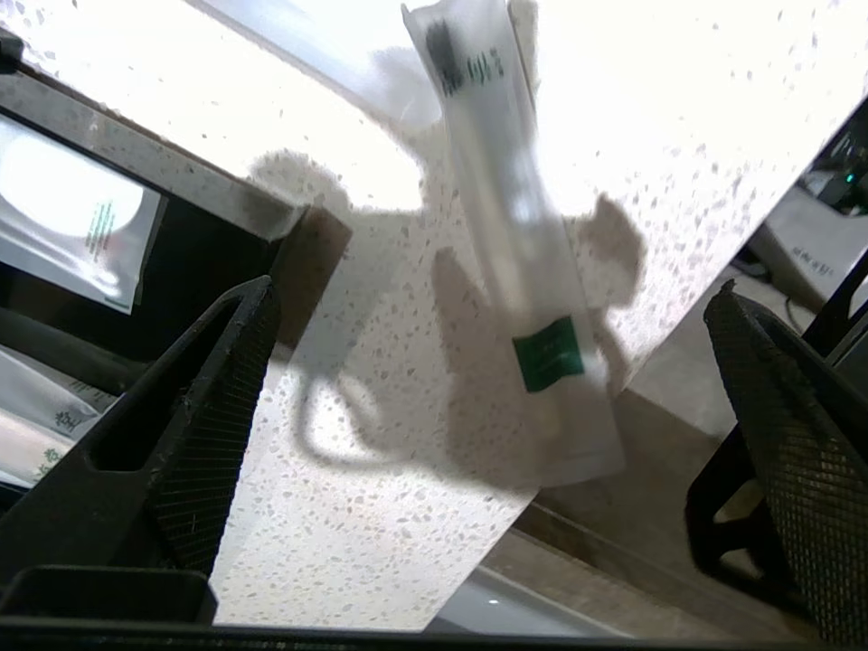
In the real world, how wide is the green square label @ (547,355)? In cm, please. roughly 2.7 centimeters
whats closer to the camera the green square label @ (547,355) or the speckled counter @ (372,505) The green square label is closer to the camera.
How far apart are the speckled counter @ (372,505) and the green square label @ (547,355) in real space, point to point? In cm, please. Just about 12.3 centimeters.
